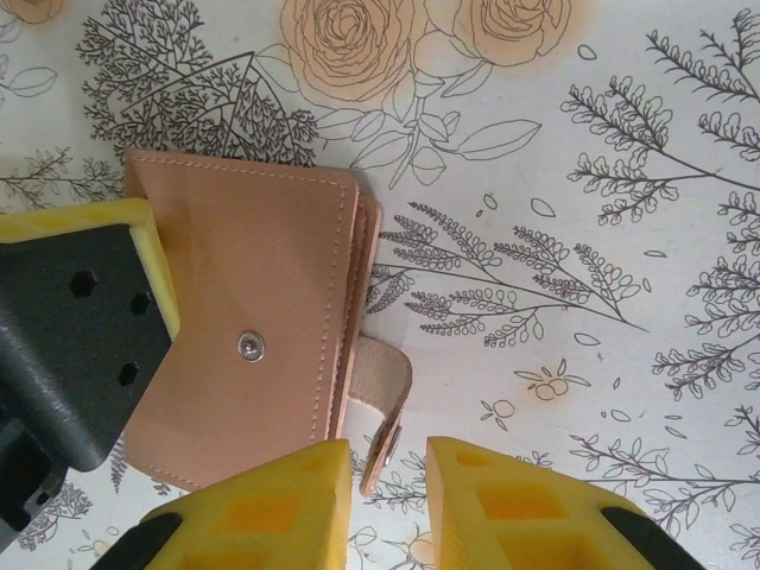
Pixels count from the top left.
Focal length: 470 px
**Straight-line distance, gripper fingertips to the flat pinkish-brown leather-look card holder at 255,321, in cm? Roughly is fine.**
About 6cm.

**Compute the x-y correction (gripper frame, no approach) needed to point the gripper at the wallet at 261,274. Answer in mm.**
Left by 34mm, up by 20mm.

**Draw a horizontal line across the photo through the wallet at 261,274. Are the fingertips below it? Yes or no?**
Yes.

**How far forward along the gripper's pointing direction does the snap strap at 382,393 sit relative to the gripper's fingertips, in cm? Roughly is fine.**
About 4cm.

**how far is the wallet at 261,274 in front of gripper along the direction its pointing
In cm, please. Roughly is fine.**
About 5cm.

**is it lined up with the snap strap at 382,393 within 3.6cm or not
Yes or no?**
Yes.

